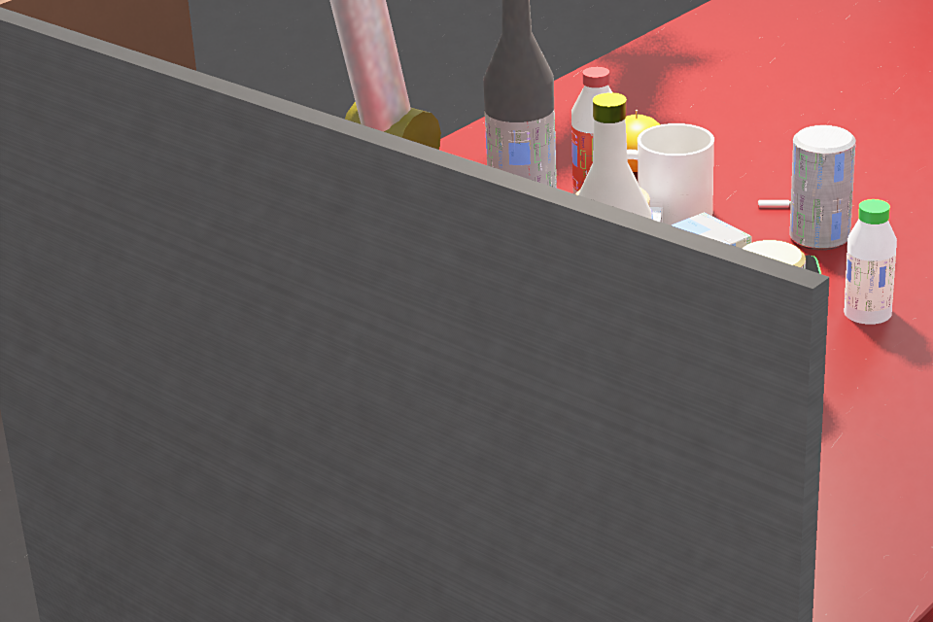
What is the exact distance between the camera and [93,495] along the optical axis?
2008 millimetres

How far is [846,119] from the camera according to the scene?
2468 millimetres

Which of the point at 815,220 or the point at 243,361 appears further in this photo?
the point at 815,220

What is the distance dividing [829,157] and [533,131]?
31.6 cm

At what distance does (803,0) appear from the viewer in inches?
111.35

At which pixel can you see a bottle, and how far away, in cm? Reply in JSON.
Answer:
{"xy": [871, 265], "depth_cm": 199.4}

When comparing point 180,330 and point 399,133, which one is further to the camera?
point 399,133

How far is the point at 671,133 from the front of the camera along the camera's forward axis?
2262mm

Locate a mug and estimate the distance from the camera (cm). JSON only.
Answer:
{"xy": [676, 170], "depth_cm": 219.5}

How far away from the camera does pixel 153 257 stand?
1766 millimetres

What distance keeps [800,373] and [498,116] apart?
0.88 metres

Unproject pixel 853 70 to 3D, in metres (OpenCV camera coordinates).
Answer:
(0.504, -0.313, 2.600)

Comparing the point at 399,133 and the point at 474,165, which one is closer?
the point at 474,165

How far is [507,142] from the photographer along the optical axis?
2150mm

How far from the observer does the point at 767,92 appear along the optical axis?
8.364 ft

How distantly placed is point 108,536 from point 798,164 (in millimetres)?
822

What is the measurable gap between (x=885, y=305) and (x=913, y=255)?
0.15m

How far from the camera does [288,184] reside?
159.7cm

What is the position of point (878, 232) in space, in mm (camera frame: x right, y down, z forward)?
(409, -78, 1983)
